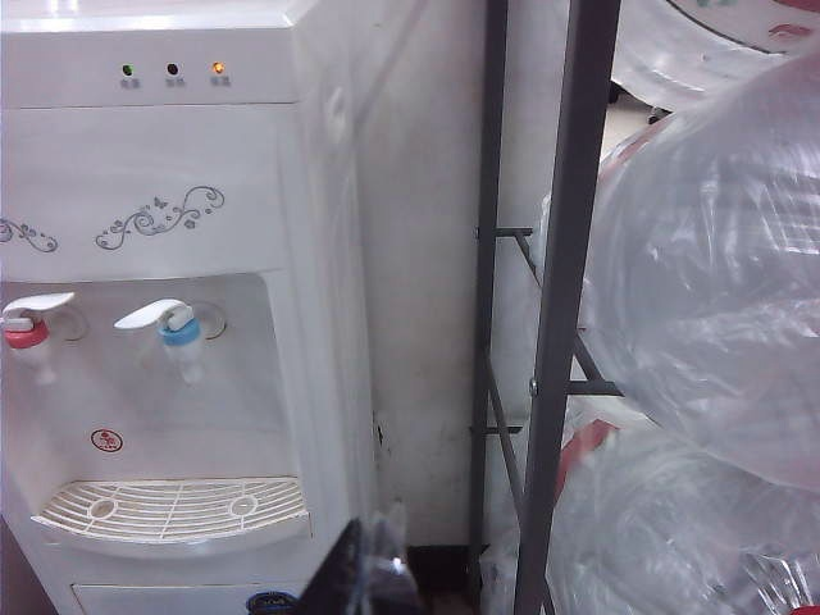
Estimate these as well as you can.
If you faced the camera, which of your ears, left or right, would be farther from the white vertical switch at (147, 314)?
left
If the white vertical switch at (147, 314) must end up exactly halfway across the photo, which way does it travel, right or left?
right
If the photo were flipped vertically, which side would the dark metal rack at (564, 322) be on, right or left?
right
A vertical line starts at the photo's centre and slides sideways. To cross the dark metal rack at (564, 322) before reaching a side edge, which way should it slide, left or right?
right
